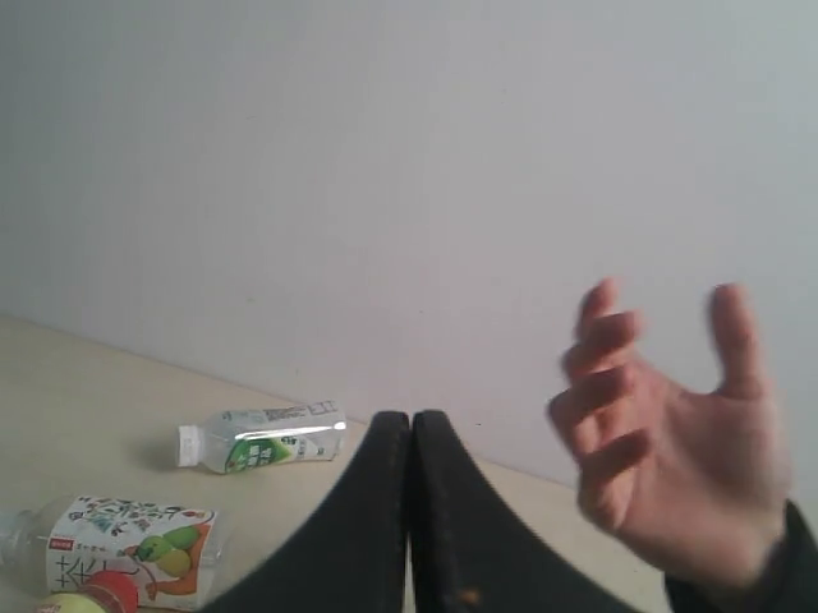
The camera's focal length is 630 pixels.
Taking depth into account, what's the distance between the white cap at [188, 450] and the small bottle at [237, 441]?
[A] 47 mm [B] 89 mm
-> [A] 47 mm
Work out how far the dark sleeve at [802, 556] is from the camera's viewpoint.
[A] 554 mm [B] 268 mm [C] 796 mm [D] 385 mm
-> [B] 268 mm
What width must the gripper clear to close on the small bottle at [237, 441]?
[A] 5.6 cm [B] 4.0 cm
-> [A] 5.6 cm
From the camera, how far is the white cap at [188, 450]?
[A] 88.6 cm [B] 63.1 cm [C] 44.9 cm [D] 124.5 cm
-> [B] 63.1 cm
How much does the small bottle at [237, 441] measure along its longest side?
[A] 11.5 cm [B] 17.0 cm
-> [B] 17.0 cm
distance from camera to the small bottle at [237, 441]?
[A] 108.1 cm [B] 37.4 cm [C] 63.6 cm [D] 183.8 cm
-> [C] 63.6 cm
